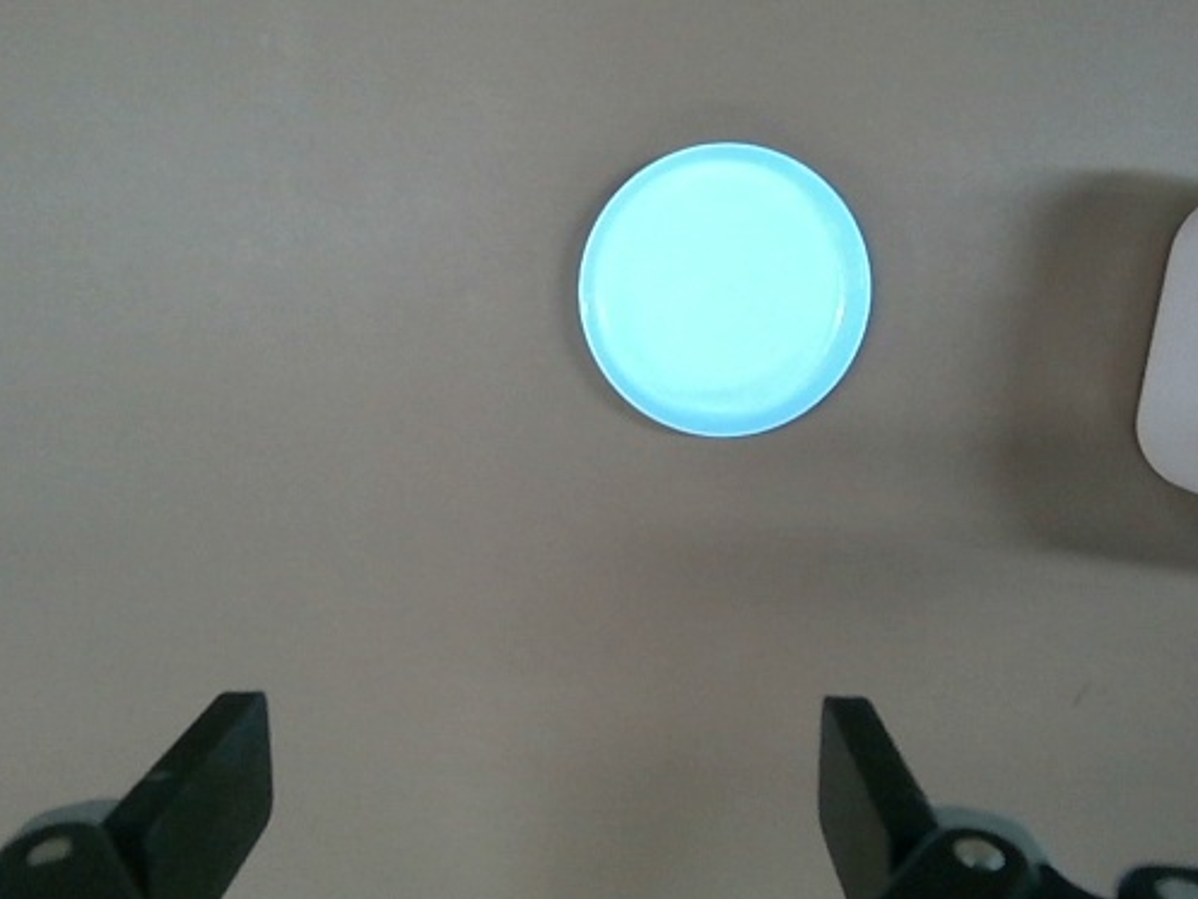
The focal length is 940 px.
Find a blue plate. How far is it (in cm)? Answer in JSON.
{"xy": [726, 288], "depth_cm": 60.7}
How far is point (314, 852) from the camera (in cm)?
64.8
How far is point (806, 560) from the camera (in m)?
0.63
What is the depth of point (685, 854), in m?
0.65
